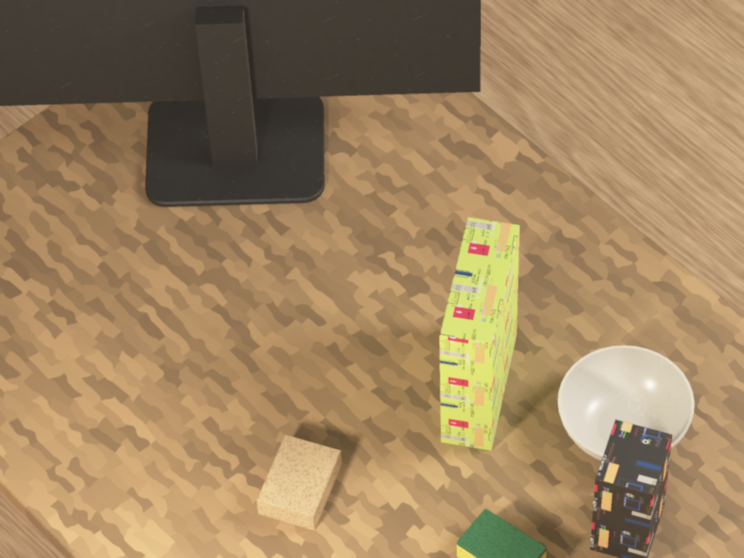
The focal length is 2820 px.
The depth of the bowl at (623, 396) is 326 cm.
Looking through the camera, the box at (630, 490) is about 302 cm away.
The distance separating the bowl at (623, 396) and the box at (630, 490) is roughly 26 cm.
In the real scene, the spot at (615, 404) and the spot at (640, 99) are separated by 113 cm, point to point.
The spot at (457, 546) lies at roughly 313 cm from the camera.
